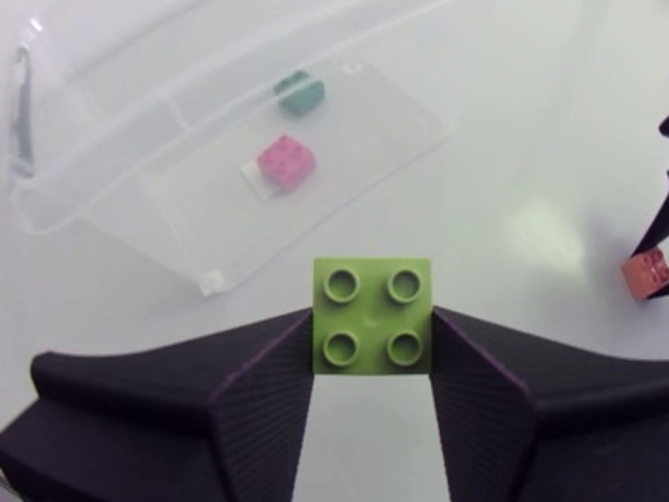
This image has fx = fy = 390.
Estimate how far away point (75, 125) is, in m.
0.344
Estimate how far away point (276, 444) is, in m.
0.065
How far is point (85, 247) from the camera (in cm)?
27.0
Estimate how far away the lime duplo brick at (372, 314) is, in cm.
10.9
